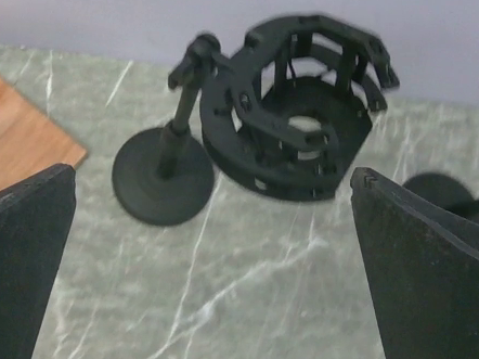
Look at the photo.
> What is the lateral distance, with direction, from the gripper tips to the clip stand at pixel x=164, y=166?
60 millimetres left
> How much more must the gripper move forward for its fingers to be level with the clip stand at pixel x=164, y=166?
approximately 184 millimetres
